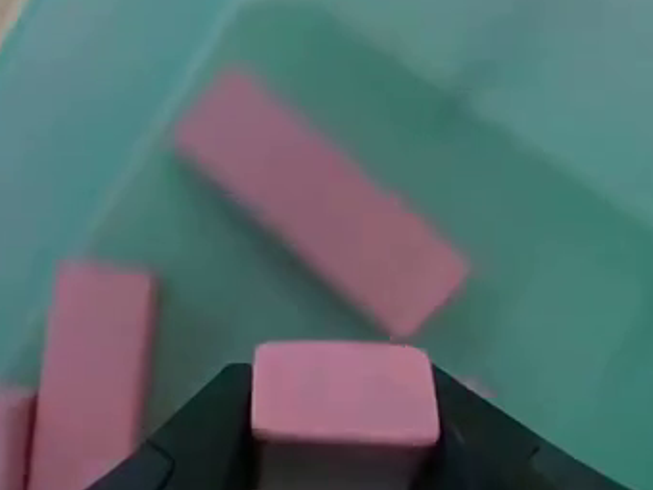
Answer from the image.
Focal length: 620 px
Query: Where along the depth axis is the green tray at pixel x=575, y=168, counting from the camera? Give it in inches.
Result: 6.9 inches
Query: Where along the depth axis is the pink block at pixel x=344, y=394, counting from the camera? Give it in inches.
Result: 3.4 inches
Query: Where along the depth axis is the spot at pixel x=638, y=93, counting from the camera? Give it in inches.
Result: 7.0 inches
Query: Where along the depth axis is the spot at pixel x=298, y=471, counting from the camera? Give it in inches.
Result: 3.5 inches
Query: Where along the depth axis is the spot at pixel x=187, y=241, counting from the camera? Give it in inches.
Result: 6.5 inches
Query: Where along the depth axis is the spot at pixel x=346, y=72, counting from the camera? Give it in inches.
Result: 6.7 inches
